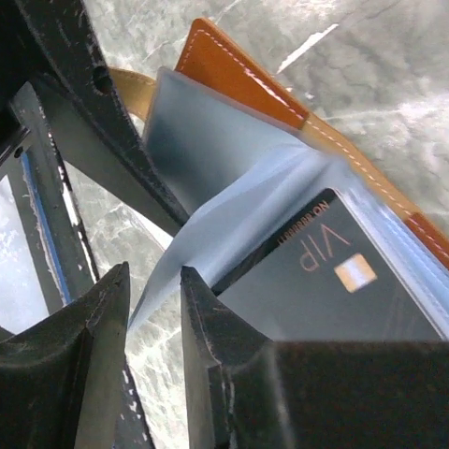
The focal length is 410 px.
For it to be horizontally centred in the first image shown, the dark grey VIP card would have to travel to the left.
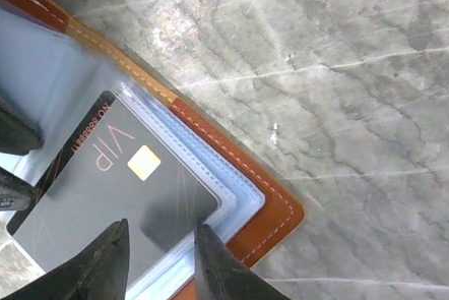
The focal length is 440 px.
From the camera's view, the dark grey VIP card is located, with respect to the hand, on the left.
